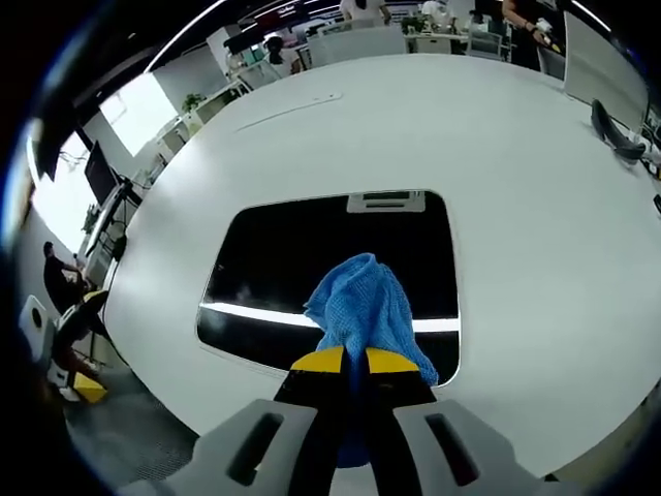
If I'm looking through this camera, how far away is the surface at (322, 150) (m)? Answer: Roughly 0.279 m.
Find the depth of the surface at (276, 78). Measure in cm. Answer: Roughly 150.0 cm.
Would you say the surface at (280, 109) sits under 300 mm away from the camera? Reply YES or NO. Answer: NO.
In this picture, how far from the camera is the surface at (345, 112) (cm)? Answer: Roughly 34.1 cm.
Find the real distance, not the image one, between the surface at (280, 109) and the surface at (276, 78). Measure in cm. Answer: Roughly 169.4 cm.
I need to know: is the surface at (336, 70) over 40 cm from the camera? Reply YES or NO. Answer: YES.
